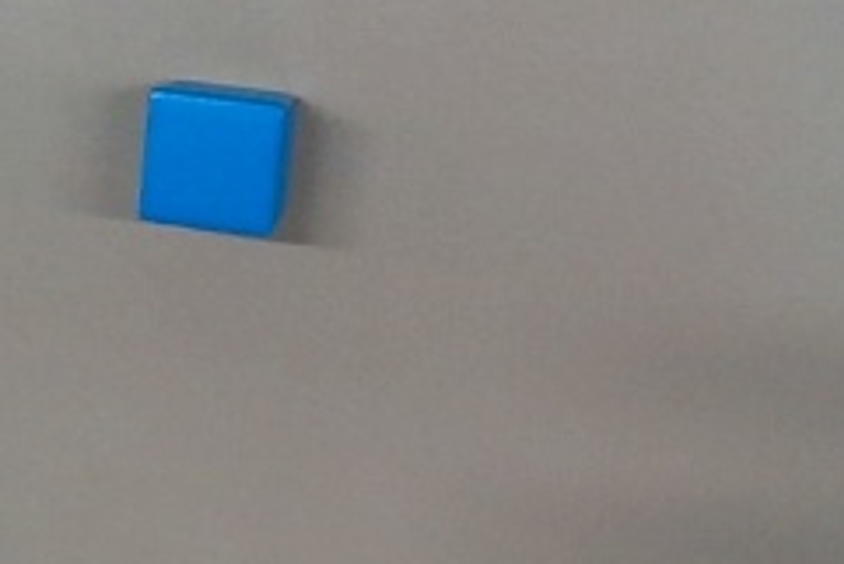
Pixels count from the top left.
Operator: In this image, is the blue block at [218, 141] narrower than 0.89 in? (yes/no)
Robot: no
